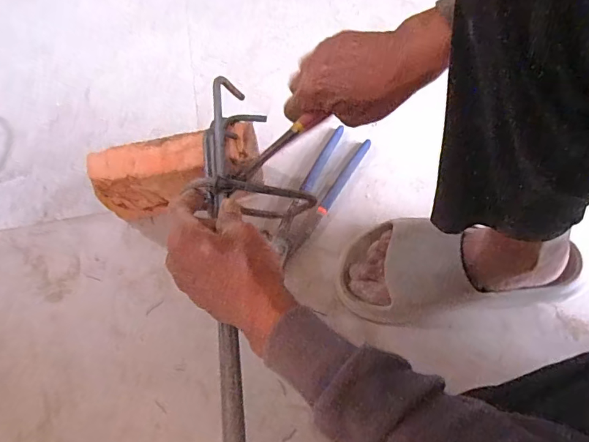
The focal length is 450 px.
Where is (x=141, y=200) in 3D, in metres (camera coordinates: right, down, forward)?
(-0.184, -0.025, 0.538)

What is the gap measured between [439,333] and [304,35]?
0.483m

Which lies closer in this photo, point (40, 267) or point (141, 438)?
point (141, 438)

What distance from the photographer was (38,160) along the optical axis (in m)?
0.619

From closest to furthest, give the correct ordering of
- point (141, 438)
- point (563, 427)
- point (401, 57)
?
1. point (563, 427)
2. point (401, 57)
3. point (141, 438)

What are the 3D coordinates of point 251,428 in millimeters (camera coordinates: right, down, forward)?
(-47, 228, 495)

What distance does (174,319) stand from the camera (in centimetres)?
52.8

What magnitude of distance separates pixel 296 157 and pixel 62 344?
0.363 meters

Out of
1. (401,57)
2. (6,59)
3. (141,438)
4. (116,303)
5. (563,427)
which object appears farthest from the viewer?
(6,59)

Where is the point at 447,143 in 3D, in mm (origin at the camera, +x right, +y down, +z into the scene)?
(104, -53, 307)

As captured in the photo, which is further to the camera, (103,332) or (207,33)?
(207,33)

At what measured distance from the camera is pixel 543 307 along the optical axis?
20.25 inches

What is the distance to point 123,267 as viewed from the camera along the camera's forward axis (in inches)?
22.09

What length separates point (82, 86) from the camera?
0.670m

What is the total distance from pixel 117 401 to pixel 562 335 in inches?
19.76

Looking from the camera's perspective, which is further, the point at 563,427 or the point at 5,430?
the point at 5,430

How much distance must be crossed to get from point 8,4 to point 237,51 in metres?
0.397

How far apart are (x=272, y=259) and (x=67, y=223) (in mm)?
373

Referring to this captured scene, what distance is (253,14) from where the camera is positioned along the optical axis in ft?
2.431

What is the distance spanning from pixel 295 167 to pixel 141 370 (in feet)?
1.015

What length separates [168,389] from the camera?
50.0cm

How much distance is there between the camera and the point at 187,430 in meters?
0.483

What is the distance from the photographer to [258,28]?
725 millimetres
